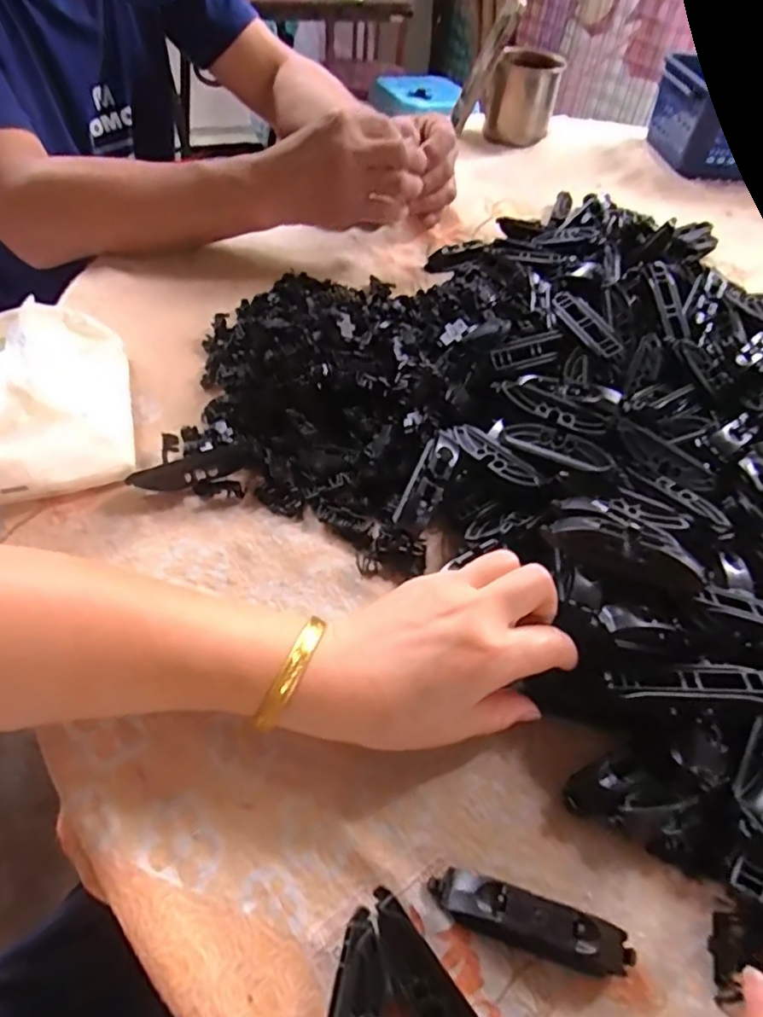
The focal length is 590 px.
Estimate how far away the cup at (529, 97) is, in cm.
80.6
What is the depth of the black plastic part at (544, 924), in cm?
24.0
